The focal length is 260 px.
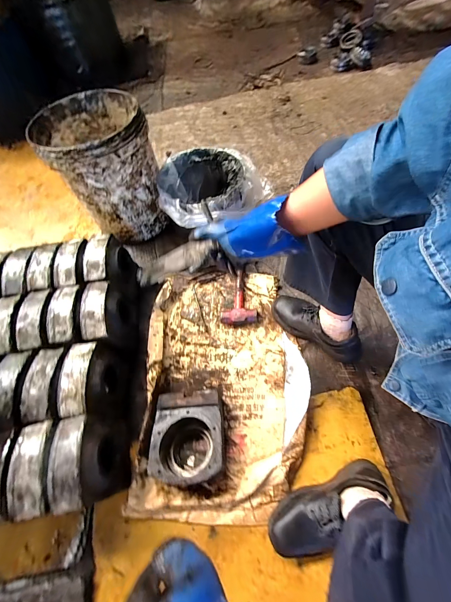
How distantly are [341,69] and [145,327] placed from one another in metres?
1.47

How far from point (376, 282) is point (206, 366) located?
554 mm

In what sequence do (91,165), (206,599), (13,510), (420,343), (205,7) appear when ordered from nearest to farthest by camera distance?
(206,599)
(420,343)
(13,510)
(91,165)
(205,7)

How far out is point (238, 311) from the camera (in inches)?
29.96

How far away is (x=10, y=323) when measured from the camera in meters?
0.66

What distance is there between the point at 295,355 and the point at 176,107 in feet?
4.20

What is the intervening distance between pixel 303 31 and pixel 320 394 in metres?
1.76

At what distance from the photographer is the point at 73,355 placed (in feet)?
2.01

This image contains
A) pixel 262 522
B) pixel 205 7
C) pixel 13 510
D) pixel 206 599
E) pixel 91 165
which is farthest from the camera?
pixel 205 7

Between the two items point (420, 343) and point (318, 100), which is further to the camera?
point (318, 100)

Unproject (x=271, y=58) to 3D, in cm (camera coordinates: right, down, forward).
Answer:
(24.1, -122.2, 132.5)

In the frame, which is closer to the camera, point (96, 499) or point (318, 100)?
point (96, 499)

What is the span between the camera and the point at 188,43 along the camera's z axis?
1496mm

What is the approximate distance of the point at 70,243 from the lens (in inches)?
30.10

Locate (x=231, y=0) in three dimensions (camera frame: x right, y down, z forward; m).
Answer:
(0.047, -1.654, 1.473)

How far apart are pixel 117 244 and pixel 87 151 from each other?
22.6 centimetres

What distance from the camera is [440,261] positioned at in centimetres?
20.7

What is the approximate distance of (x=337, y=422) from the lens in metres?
0.61

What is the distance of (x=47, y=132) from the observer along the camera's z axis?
0.79 metres

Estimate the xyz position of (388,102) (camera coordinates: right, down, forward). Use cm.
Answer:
(72.1, -86.2, 110.1)

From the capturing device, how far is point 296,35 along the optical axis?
1369 millimetres

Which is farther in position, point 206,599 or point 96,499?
point 96,499

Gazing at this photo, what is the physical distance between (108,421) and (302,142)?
1203mm
